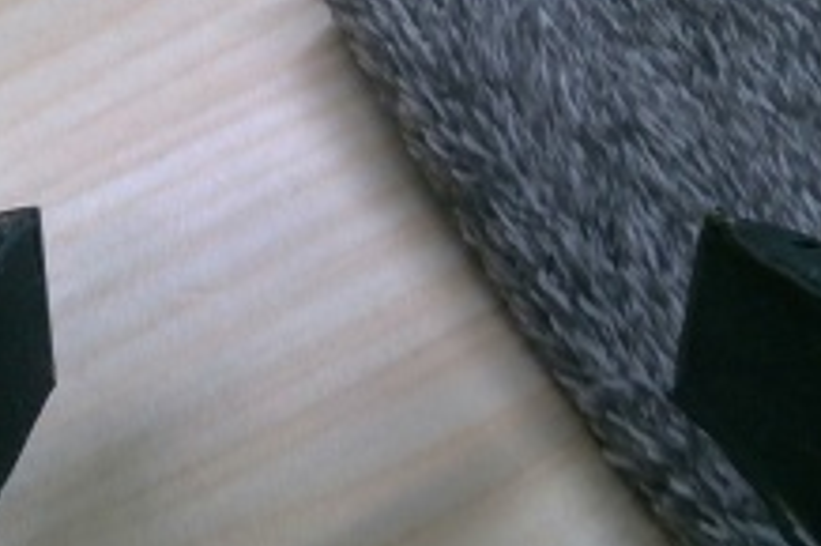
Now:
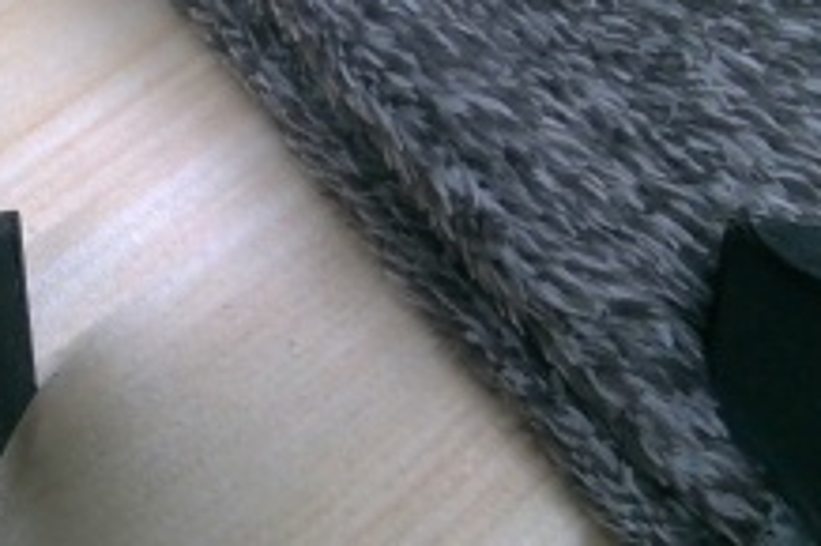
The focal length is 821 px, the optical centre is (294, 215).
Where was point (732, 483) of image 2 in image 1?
moved
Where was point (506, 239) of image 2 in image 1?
moved
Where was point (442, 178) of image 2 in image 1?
moved
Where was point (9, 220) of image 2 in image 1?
on the gripper
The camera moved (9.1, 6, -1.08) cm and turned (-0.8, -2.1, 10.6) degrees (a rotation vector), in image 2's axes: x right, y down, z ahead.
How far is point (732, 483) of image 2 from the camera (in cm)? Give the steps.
Match in image 1: it moved, so can't triangulate
Estimated depth ≈ 8.0 cm
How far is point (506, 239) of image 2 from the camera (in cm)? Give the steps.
Match in image 1: it moved, so can't triangulate
Estimated depth ≈ 8.9 cm
